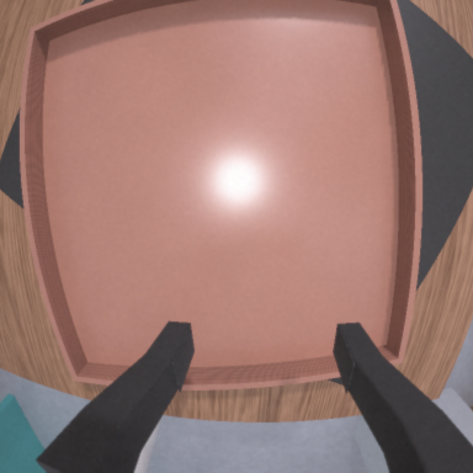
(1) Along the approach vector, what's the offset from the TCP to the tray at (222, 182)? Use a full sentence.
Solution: Looking down the gripper's axis, the fingertips are behind the tray at (222, 182) by 7.3 centimeters.
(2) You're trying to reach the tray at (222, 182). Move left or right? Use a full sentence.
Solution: The lateral correction needed for the tray at (222, 182) is to the left.
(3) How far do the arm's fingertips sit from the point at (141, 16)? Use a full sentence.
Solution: The gap from the gripper tips to the point at (141, 16) is around 21.7 centimeters.
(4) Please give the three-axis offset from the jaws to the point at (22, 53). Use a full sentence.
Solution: The TCP reaches the point at (22, 53) after a tool-frame translation of 20.3 centimeters to the left, 18.5 centimeters up and 7.1 centimeters forward.
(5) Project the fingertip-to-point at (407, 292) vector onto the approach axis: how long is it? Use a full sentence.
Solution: Ignoring sideways offset, the point at (407, 292) is ahead of the fingertips along the tool axis by 6.0 centimeters.
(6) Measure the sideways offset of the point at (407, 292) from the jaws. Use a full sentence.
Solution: The lateral move that lines the hand up with the point at (407, 292) is 9.9 centimeters to the right.
